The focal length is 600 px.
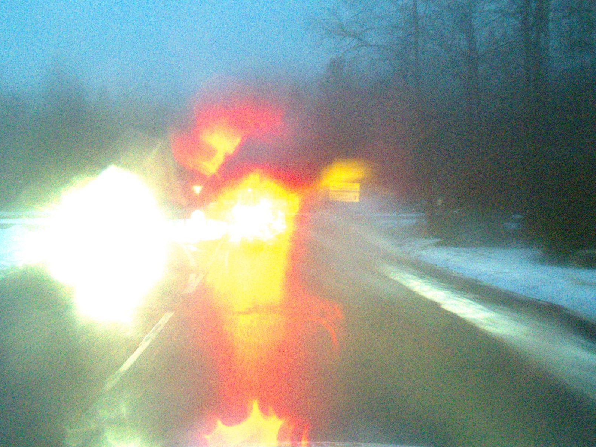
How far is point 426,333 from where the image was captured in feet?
25.5

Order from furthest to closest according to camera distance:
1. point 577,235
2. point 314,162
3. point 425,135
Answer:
point 314,162 > point 425,135 > point 577,235

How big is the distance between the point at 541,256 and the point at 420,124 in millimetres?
11432

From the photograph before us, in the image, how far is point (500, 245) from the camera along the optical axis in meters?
24.1

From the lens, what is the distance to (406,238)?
32.9 metres

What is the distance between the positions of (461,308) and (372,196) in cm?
3427

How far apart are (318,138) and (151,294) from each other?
3348 cm

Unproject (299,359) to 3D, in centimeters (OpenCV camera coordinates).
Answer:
(1, 139, 644)

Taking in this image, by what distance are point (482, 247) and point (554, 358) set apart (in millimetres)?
18456

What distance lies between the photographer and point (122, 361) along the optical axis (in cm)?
617

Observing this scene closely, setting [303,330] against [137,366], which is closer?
[137,366]

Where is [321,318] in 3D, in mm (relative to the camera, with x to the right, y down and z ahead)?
(340, 1318, 8756)

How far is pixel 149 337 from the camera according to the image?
23.8ft

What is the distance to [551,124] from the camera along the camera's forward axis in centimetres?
1994

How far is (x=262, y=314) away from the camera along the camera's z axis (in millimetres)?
9248

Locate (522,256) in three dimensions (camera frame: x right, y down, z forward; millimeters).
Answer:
(7312, 1026, 19786)

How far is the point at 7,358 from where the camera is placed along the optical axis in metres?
6.30

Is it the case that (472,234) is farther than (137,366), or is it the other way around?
(472,234)

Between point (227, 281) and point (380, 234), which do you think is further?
point (380, 234)

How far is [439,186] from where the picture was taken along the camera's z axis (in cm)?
3137

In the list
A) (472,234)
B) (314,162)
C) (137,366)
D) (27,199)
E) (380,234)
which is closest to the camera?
(137,366)

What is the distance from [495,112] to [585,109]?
2.95 meters

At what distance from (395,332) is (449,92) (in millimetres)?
23544
